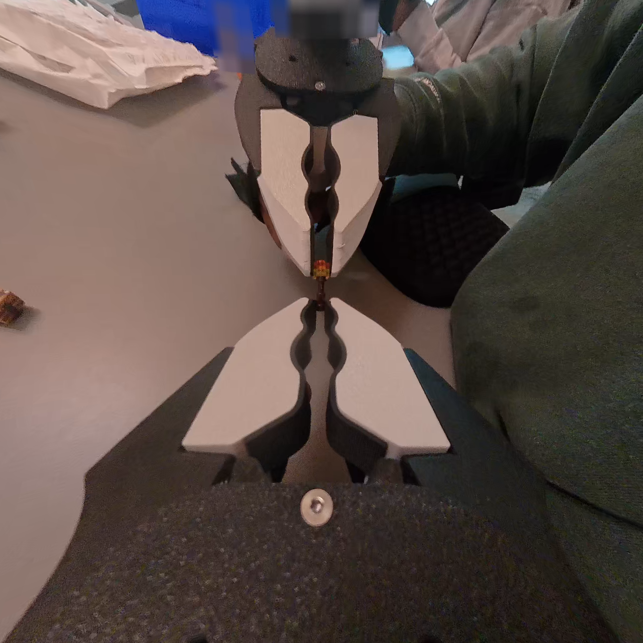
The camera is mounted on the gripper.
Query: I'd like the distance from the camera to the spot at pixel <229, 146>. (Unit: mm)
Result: Depth: 312 millimeters.
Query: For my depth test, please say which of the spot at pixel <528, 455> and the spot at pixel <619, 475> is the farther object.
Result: The spot at pixel <528, 455> is the more distant one.
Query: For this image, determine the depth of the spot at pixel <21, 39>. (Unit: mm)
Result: About 294 millimeters.
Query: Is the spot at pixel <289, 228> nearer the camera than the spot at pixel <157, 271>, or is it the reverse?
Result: The spot at pixel <289, 228> is closer.
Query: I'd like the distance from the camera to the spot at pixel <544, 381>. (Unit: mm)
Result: The depth is 152 millimeters.
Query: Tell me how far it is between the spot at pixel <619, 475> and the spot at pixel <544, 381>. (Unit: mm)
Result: Approximately 49 millimeters.
